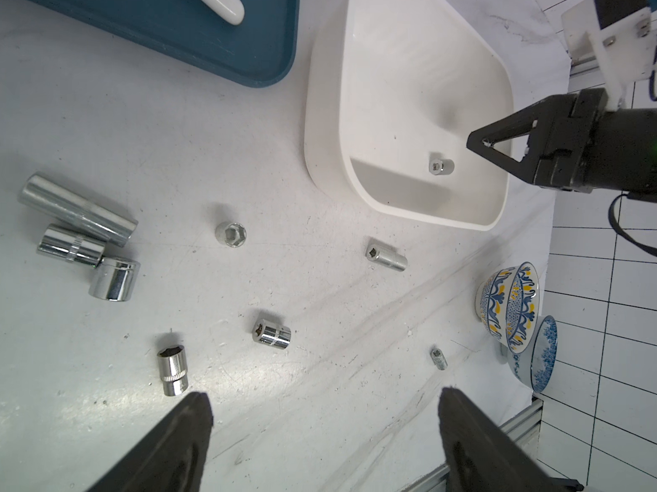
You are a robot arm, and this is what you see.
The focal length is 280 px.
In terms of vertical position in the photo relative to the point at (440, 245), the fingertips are further down.
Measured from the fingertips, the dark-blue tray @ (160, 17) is 20.8 cm away.
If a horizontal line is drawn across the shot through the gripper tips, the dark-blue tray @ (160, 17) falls above it.
